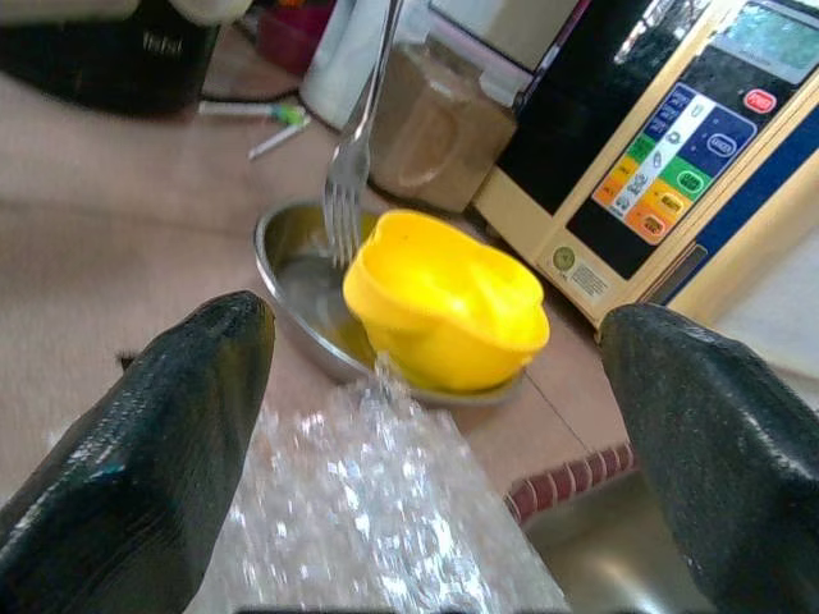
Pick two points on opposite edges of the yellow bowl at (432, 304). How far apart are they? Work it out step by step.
Real size ≈ 9.9 cm
Opposite edges: (353, 264), (533, 356)
Size in the image = √((533 - 353)² + (356 - 264)²) = 202 px
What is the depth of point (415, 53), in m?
0.425
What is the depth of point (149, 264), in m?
0.246
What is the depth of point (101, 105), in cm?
32.5
